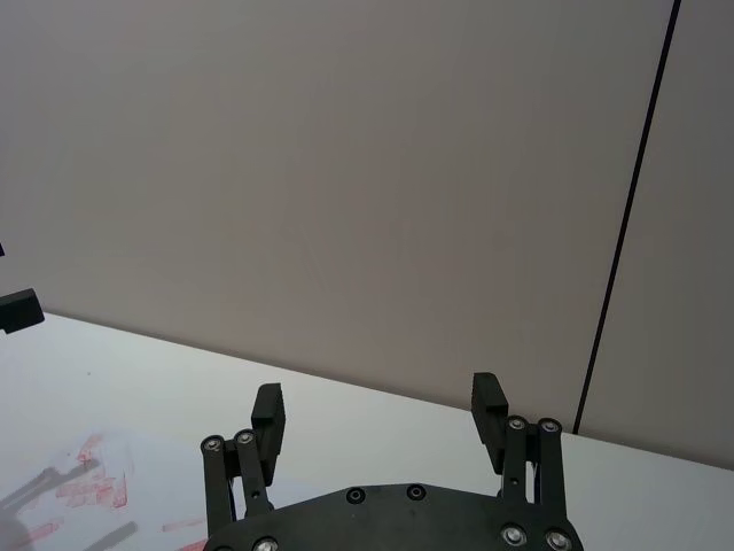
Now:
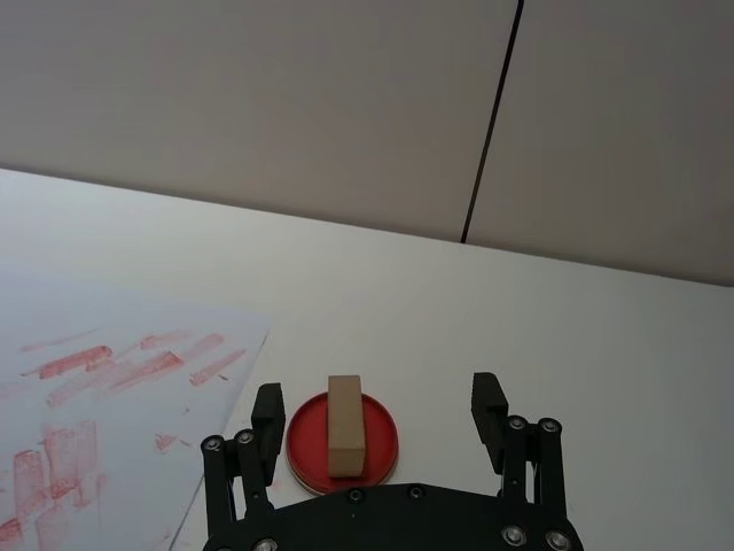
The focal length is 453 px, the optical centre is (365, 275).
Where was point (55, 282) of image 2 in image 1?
[193, 455]
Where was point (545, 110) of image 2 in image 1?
[659, 314]
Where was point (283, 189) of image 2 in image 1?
[396, 370]
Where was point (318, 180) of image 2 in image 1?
[430, 364]
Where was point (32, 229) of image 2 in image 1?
[177, 398]
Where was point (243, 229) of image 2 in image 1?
[358, 407]
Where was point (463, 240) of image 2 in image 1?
[576, 431]
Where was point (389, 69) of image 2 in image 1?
[502, 274]
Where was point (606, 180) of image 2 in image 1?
out of view
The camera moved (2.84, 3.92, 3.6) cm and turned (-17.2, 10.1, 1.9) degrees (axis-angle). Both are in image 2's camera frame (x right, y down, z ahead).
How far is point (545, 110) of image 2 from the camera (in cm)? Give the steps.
In image 1: (659, 314)
Lens distortion: small
Corrected for the turn = (659, 314) rotated by (17.2, -10.1, -1.9) degrees = (560, 171)
Shift in y = 171 − 110 = 61 px
Pixels from centre = 171 − 275 = -104 px
Depth = (focal length × move down − pixels from centre × move ahead) / shift = (453 × 3.92 − (-104) × 3.6) / 61 = (1775.76 − (-374.4)) / 61 = 2150.16 / 61 = 35.2 cm
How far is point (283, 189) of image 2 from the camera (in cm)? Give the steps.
In image 1: (396, 370)
Lens distortion: small
Corrected for the turn = (396, 370) rotated by (17.2, -10.1, -1.9) degrees = (316, 233)
Shift in y = 233 − 189 = 44 px
Pixels from centre = 233 − 275 = -42 px
Depth = (focal length × move down − pixels from centre × move ahead) / shift = (453 × 3.92 − (-42) × 3.6) / 44 = (1775.76 − (-151.2)) / 44 = 1926.96 / 44 = 43.8 cm
